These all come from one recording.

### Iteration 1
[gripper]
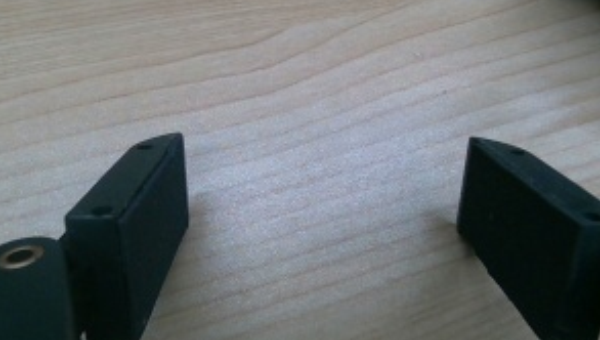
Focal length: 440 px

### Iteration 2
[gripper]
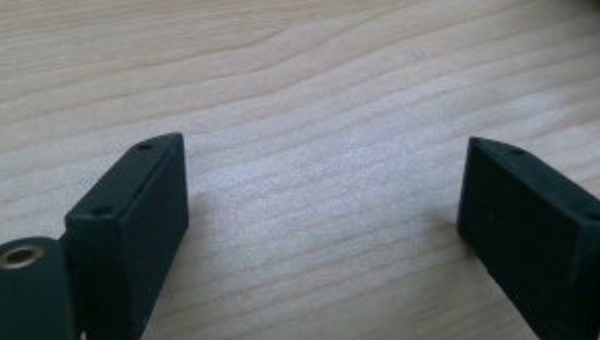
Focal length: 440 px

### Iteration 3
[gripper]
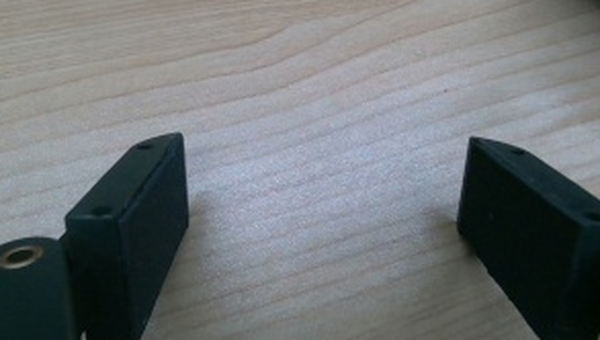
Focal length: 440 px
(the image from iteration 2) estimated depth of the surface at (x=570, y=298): 2.6 in
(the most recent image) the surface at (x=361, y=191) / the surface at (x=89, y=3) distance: 4.1 in
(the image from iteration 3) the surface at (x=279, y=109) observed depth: 4.8 in
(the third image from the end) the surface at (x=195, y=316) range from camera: 3.9 in
